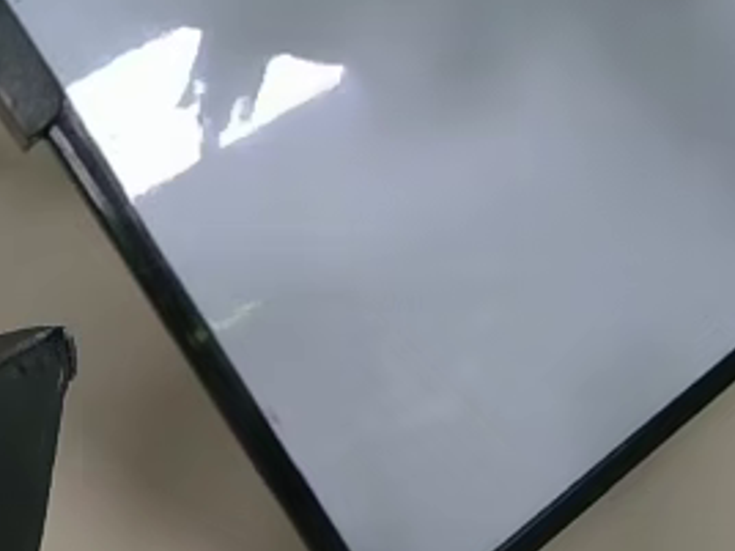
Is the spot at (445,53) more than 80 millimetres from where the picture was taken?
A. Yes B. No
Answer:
A. Yes
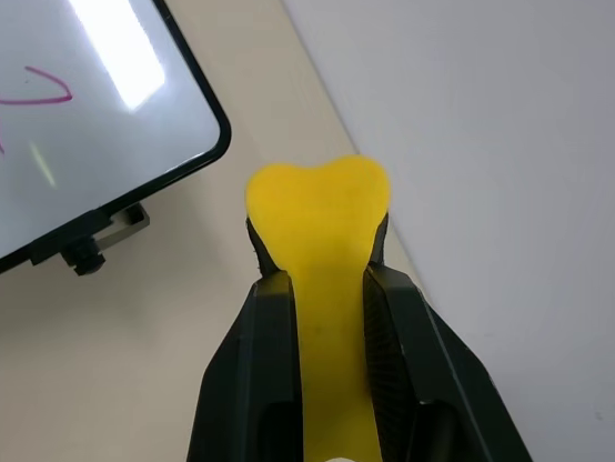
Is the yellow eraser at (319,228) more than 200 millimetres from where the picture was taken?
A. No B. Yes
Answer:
A. No
